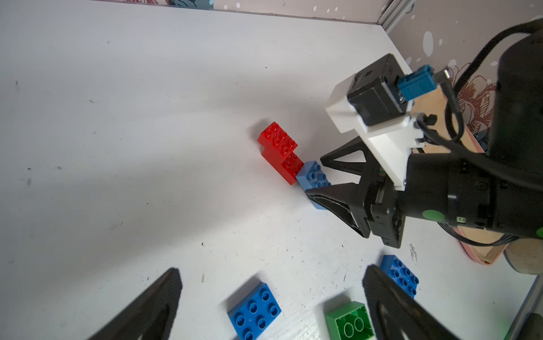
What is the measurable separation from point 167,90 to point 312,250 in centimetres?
30.1

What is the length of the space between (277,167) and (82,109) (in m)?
0.257

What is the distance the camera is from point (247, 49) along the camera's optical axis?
37.0 centimetres

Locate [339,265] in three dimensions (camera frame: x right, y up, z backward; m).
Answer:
(0.098, -0.132, -0.269)

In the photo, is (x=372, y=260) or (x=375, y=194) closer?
(x=375, y=194)

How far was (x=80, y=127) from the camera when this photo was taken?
227 millimetres

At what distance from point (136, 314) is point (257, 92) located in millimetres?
322

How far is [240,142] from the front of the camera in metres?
0.290

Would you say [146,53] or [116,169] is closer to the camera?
[116,169]

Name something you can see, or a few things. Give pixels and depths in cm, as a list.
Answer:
- dark blue brick (255, 310): 19.9 cm
- green brick (349, 322): 23.0 cm

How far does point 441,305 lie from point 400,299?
35.7cm

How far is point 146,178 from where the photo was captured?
230 mm

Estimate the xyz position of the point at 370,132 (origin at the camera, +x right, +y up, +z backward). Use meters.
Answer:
(0.075, 0.024, -0.143)

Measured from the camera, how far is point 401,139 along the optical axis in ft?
0.514

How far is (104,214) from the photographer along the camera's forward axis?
20.4 cm

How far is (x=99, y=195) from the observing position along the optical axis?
0.209 m

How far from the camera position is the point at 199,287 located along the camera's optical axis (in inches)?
8.18

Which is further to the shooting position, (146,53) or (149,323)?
(146,53)
